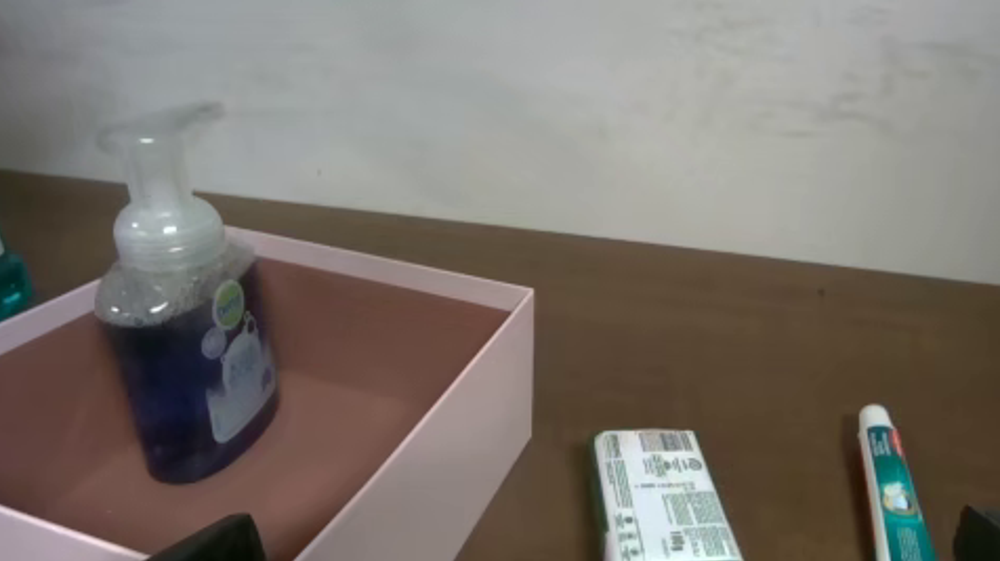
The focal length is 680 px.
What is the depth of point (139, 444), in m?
0.35
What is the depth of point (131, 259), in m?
0.29
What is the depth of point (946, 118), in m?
0.55
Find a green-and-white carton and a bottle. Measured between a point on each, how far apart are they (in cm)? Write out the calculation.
Green-and-white carton: at (671, 549), depth ≈ 28.1 cm
Bottle: at (175, 297), depth ≈ 29.5 cm
Offset in the image plane ≈ 23.8 cm
Depth offset = 29.5 - 28.1 = 1.4 cm
Straight-line distance = √(offset in the image plane² + depth offset²) = √(23.8² + 1.4²) = 23.8 cm
